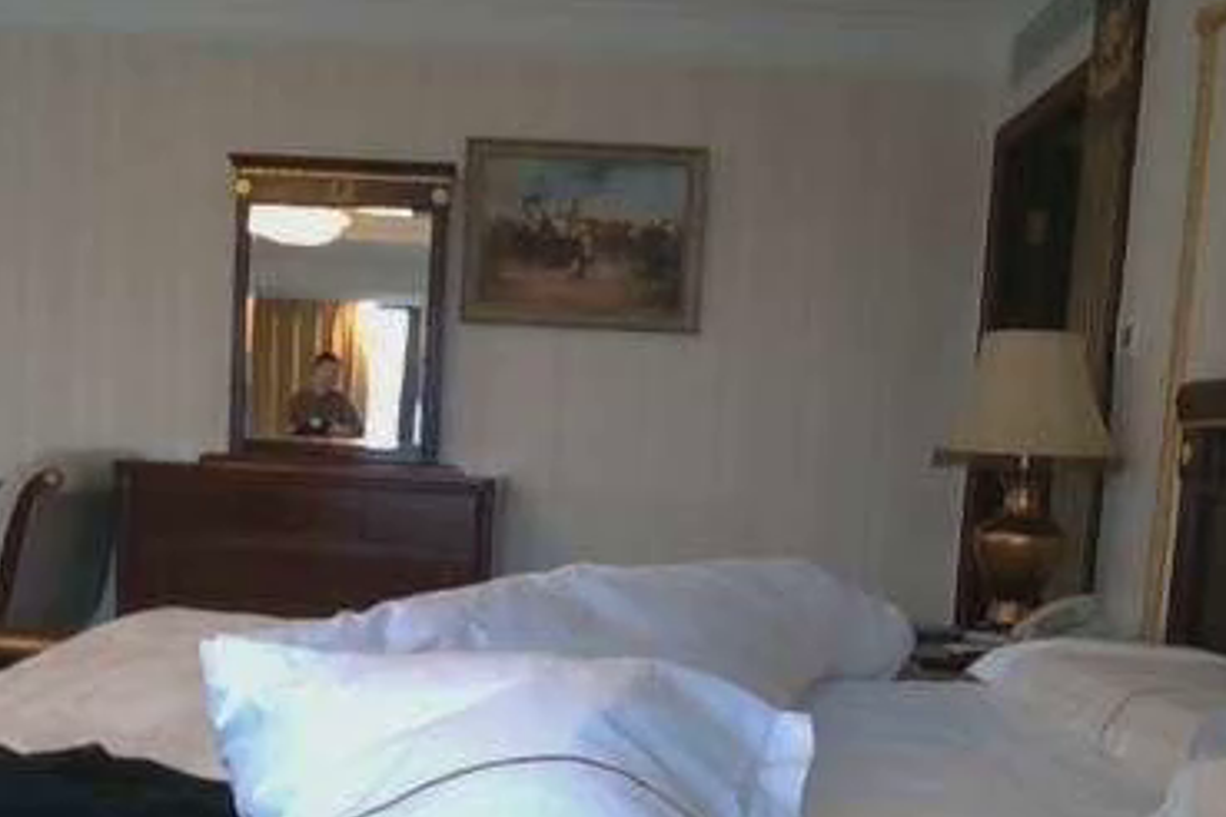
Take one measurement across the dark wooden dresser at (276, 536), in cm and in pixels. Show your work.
True size: about 108.0 cm
Opposite edges: (121, 533), (493, 541)
Apparent size = sqrt((493 - 121)^2 + (541 - 533)^2) = 372 px
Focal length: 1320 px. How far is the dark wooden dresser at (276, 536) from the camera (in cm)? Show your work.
Distance from the camera = focal length * true size / apparent size = 1320 * 108.0 / 372 = 383.2 cm
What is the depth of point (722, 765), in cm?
94.7
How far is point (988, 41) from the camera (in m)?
4.034
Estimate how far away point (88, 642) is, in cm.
213.5
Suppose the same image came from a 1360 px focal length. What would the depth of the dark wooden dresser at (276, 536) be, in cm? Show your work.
Distance from the camera = focal length * true size / apparent size = 1360 * 108.0 / 372 = 394.8 cm
